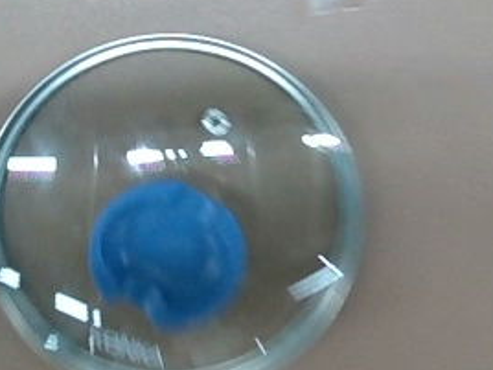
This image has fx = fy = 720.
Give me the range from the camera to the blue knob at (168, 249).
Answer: That's 27.7 cm.
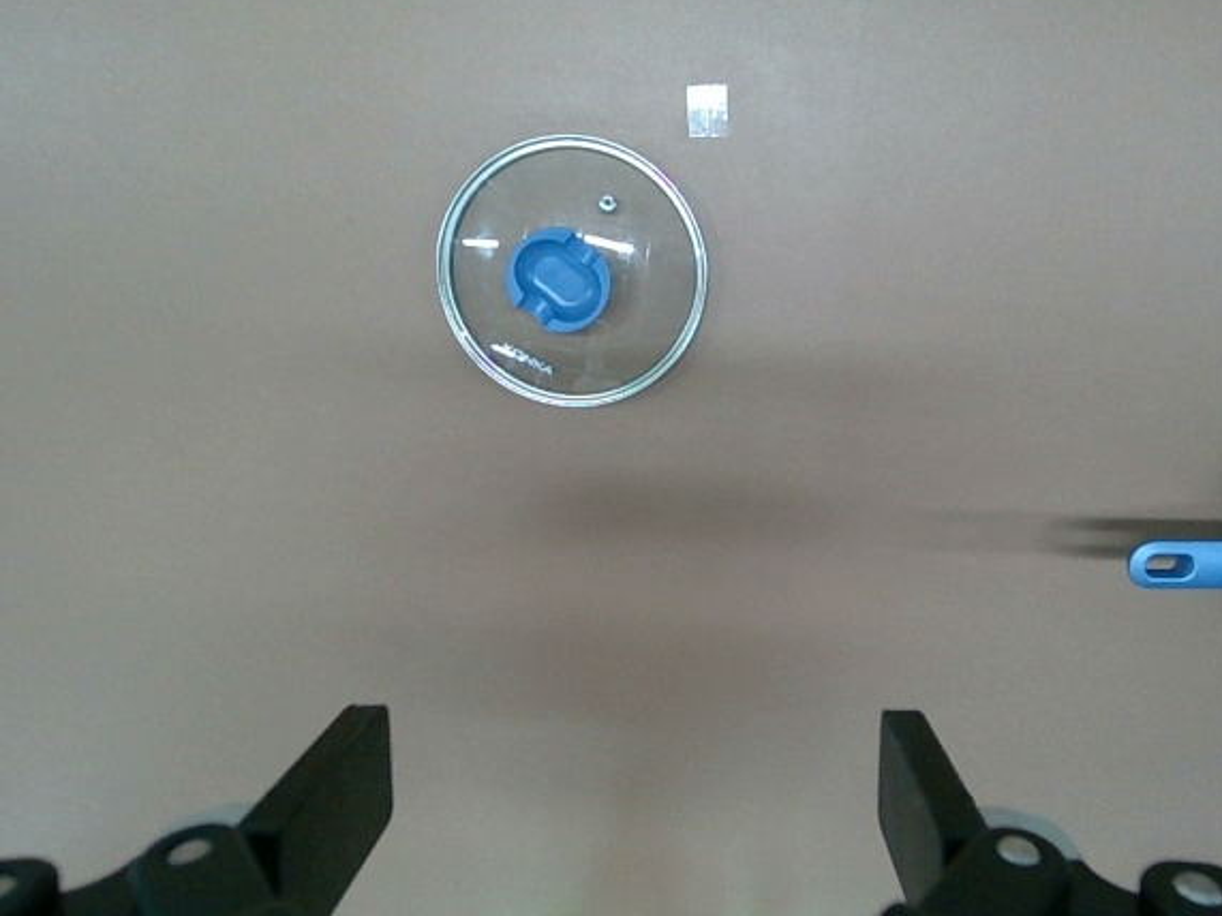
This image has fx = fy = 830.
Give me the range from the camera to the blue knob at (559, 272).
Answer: That's 48.2 cm.
